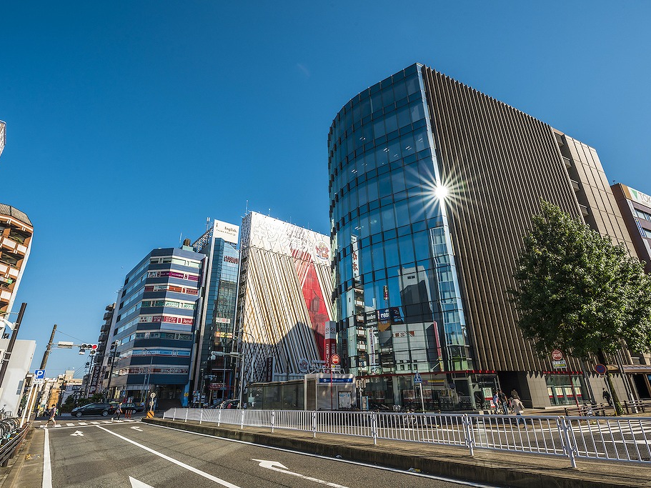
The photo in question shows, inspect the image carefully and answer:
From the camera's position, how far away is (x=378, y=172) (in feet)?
115

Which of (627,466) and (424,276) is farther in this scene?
(424,276)

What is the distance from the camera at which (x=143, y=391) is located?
6926cm

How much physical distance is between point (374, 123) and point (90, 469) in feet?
117

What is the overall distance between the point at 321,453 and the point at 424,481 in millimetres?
4606

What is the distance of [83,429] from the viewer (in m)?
24.6

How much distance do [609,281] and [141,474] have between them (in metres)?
22.5

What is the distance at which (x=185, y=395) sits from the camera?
228 feet

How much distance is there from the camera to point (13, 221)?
136 ft

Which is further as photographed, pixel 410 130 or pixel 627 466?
pixel 410 130

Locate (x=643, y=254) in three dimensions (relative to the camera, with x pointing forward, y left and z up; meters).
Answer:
(44.52, -41.40, -1.29)

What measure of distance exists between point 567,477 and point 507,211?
3324 centimetres

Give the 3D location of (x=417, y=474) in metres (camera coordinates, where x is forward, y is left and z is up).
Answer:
(7.60, -2.05, -5.10)

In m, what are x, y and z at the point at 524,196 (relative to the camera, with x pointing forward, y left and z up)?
(37.14, -21.64, 5.21)

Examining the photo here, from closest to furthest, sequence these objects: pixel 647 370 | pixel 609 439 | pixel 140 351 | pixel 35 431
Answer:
pixel 609 439 < pixel 35 431 < pixel 647 370 < pixel 140 351

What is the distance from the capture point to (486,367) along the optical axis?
25.9 meters

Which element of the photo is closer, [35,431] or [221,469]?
[221,469]

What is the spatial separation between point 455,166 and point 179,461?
31709 mm

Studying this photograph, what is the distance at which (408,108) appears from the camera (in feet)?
116

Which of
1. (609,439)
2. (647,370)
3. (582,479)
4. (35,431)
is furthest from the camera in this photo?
(647,370)

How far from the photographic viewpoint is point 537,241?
21969 millimetres

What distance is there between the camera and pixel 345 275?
34526mm

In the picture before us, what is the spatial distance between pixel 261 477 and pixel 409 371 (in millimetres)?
21970
